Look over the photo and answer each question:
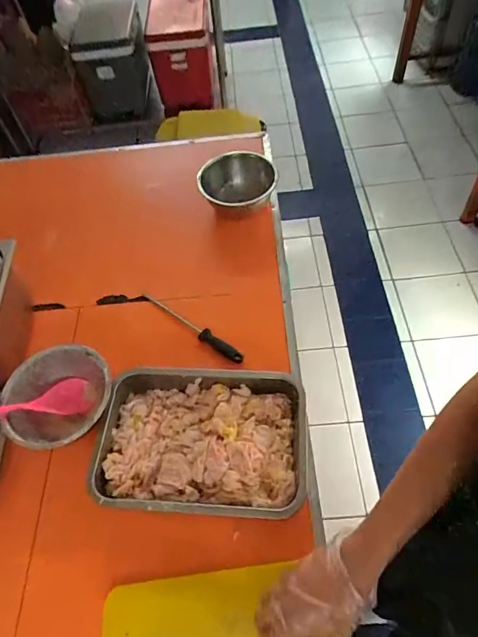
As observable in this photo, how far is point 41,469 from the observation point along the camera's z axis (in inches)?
31.56

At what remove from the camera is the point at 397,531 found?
0.473 m

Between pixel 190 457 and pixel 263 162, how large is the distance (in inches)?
24.62

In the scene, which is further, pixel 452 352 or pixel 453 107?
pixel 453 107

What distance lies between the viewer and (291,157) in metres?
2.219

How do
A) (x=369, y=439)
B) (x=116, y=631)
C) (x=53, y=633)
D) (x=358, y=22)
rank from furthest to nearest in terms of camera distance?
1. (x=358, y=22)
2. (x=369, y=439)
3. (x=53, y=633)
4. (x=116, y=631)

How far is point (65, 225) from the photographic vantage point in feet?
3.865

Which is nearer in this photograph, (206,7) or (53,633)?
(53,633)

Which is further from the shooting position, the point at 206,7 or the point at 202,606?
the point at 206,7

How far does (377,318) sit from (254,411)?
113.8 centimetres

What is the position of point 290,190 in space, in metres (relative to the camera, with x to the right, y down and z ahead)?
(0.267, -0.666, 2.217)

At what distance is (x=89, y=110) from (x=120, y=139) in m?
0.208

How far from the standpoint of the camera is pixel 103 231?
1.188m

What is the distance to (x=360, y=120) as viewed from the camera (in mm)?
2561

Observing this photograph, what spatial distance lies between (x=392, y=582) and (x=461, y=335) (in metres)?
1.379

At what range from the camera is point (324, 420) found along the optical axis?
1514 mm

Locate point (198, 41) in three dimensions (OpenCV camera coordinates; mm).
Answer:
(-175, -1208, 1862)

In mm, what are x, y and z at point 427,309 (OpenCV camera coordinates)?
(747, -35, 1693)

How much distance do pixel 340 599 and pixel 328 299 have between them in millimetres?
1331

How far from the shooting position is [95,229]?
1.185m

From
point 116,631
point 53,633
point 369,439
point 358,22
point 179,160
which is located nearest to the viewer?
point 116,631

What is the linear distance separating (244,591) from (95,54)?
85.09 inches

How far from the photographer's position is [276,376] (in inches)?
26.60
